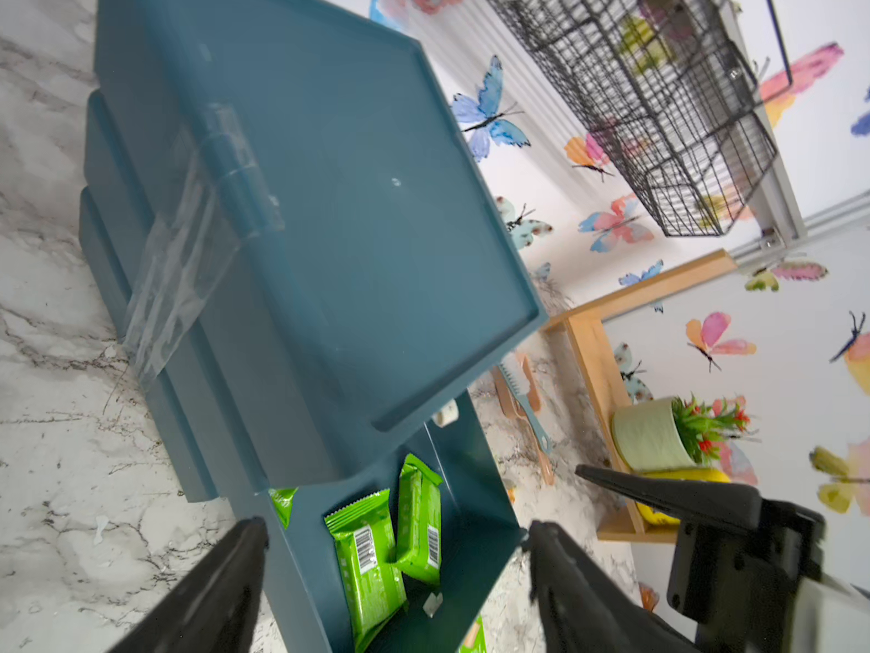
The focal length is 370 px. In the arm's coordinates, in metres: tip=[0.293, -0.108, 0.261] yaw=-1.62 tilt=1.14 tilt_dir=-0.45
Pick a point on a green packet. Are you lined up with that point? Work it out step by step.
Green packet: pixel (359, 525)
Going straight down, the gripper lands at: (165, 551)
Offset right in the image: about 0.092 m
Offset up in the image: about 0.015 m
Image right, in the arm's axes = (cos(yaw), sin(yaw)) = (cos(-1.62), sin(-1.62)) = (-0.049, -0.999)
Image up, in the arm's axes = (-sin(yaw), cos(yaw)) = (0.999, -0.049)
Move = offset right * image right + offset up * image up = 0.092 * (-0.049, -0.999) + 0.015 * (0.999, -0.049) = (0.010, -0.093) m
New position = tip + move = (0.293, -0.108) + (0.010, -0.093) = (0.303, -0.201) m
Length of the move = sqrt(0.010^2 + (-0.093)^2) = 0.094 m
Lined up (within 0.02 m)? 0.094 >= 0.02, so no
